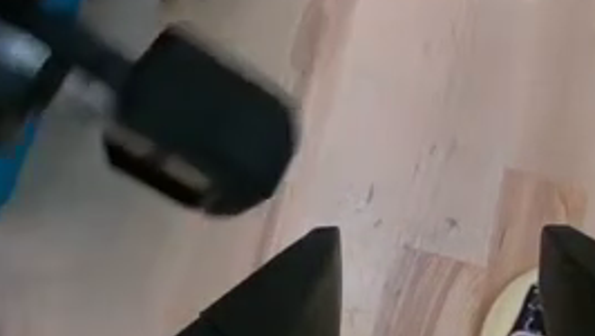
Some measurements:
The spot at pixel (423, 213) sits 32.6 cm from the camera.
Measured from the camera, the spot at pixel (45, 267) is 30.9 cm away.
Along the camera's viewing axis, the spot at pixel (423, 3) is 34.6 cm out.
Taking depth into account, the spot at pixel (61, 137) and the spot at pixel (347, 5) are 14.1 cm apart.
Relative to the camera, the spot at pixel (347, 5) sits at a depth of 34.2 cm.
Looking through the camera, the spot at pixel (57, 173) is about 31.6 cm away.
